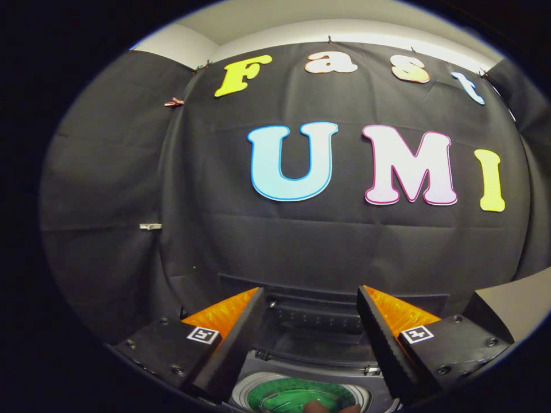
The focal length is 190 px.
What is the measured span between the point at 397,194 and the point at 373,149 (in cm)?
19.2

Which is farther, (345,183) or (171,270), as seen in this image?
(171,270)

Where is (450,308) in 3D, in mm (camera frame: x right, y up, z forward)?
(672, -482, 386)

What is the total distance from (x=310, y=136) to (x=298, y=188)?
8.69 inches

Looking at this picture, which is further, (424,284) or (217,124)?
(217,124)

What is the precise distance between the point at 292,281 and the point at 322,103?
770mm

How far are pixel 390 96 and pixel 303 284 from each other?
905 mm

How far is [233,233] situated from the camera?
69.0 centimetres

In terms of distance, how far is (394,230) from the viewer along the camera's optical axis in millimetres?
514

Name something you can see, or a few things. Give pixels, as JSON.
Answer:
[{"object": "washing machine", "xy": [309, 358]}]

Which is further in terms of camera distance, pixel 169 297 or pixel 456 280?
pixel 169 297

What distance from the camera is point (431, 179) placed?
1.546ft

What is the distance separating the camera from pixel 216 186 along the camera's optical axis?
723mm

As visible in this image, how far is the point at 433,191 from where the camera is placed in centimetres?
46.8

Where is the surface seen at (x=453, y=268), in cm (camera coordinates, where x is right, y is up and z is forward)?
(62.9, -25.9, 41.5)

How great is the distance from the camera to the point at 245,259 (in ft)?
2.198

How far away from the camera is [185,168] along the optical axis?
792 millimetres

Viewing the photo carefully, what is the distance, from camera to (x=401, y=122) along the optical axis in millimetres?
510
